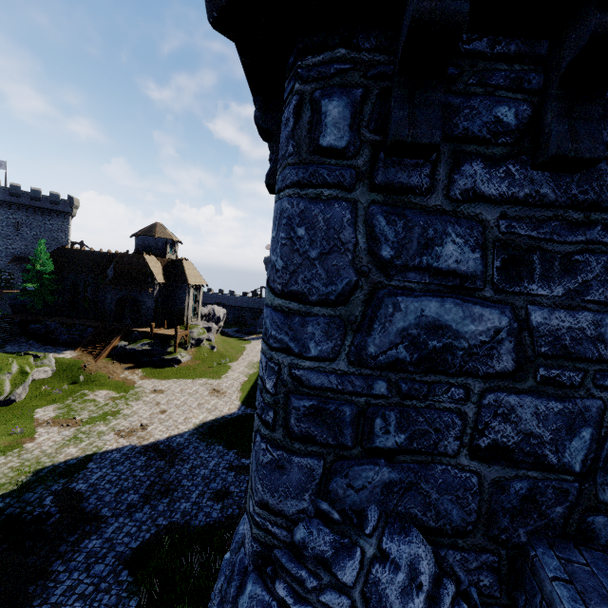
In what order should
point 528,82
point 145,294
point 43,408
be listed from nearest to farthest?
point 528,82, point 43,408, point 145,294

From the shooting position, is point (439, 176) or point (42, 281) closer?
point (439, 176)

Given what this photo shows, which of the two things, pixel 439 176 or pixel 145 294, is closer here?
pixel 439 176

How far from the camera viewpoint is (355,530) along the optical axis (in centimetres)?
220

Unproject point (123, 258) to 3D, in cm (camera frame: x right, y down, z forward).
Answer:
(-2265, -568, 3825)

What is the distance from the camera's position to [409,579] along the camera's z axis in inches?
82.3

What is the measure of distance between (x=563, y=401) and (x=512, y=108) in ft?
6.79

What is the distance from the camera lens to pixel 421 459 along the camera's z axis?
7.34 ft

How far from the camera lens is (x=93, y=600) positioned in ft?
35.7

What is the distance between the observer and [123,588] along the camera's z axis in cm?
1143

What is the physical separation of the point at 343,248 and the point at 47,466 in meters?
22.9

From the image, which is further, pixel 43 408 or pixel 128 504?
pixel 43 408

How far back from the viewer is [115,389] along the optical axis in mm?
28109

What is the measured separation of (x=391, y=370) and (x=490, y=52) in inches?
88.8

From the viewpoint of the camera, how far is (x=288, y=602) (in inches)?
83.8

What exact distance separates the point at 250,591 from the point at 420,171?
3.33 metres

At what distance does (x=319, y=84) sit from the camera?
6.96 ft

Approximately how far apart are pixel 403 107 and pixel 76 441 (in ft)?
84.0

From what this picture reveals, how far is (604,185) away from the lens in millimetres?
2068

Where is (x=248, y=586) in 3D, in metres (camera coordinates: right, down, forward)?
(-0.43, 2.17, 2.34)

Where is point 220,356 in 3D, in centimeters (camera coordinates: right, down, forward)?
(-1164, 738, 4256)

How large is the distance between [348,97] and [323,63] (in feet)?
1.01

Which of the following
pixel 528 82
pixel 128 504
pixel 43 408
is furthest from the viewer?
pixel 43 408
